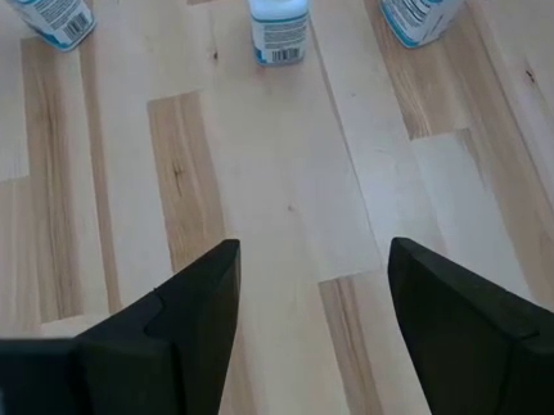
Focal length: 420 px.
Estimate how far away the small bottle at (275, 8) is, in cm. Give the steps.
Real span: about 3.5 cm
Opposite edges: (250, 8), (307, 8)
Span in pixels = 307 - 250 = 57 px
Distance from the camera = focal length * real span / span in pixels = 420 * 3.5 / 57 = 25.8 cm
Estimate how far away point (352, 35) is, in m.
0.315
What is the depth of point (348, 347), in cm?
25.5
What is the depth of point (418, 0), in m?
0.268
